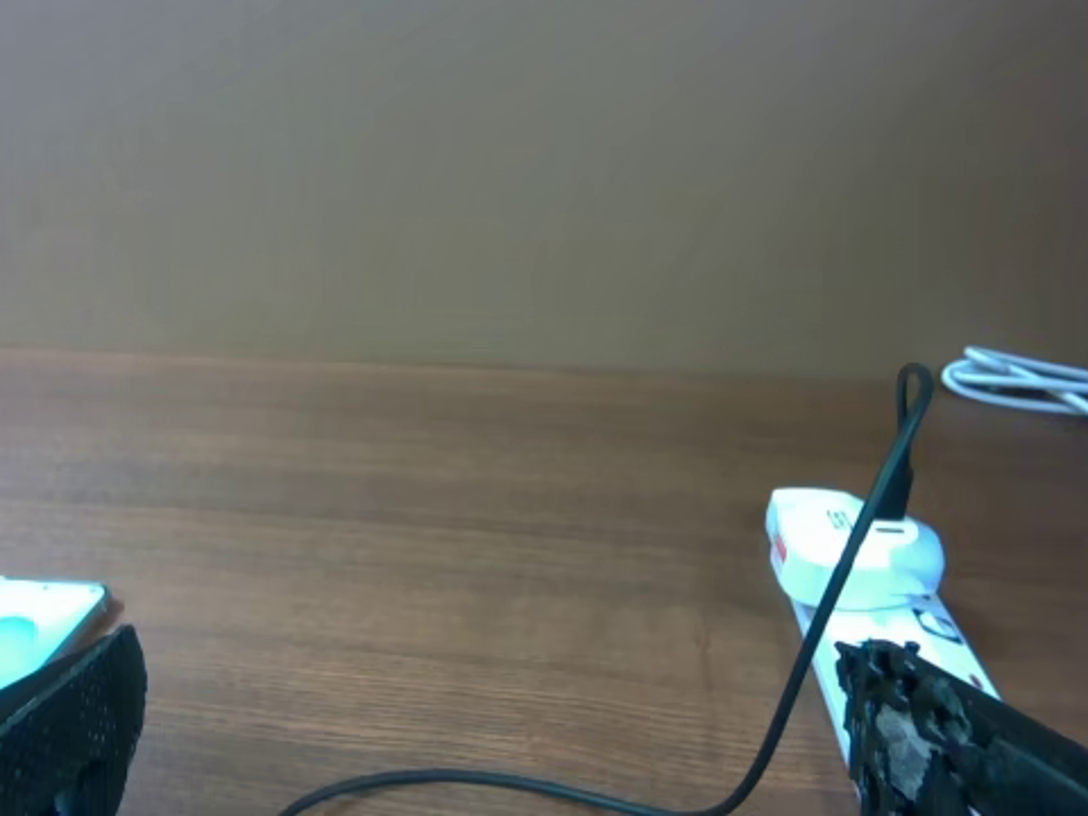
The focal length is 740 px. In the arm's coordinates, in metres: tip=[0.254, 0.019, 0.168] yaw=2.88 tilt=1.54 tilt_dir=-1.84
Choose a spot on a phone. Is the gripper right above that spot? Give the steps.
Phone: pixel (19, 622)
Where the gripper would land: below the image
Gap right in the image ~ -0.224 m
Gap up in the image ~ 0.192 m
Image right, in the arm's axes = (cos(yaw), sin(yaw)) = (cos(2.88), sin(2.88)) = (-0.966, 0.259)
Image up, in the arm's axes = (-sin(yaw), cos(yaw)) = (-0.259, -0.966)
Move = gap right * image right + gap up * image up = -0.224 * (-0.966, 0.259) + 0.192 * (-0.259, -0.966) = (0.167, -0.243) m
Goal = tip + move = (0.254, 0.019) + (0.167, -0.243) = (0.421, -0.224) m
Distance to move = sqrt(0.167**2 + (-0.243)**2) = 0.295 m
Lined up (within 0.02 m)? 0.295 >= 0.02, so no
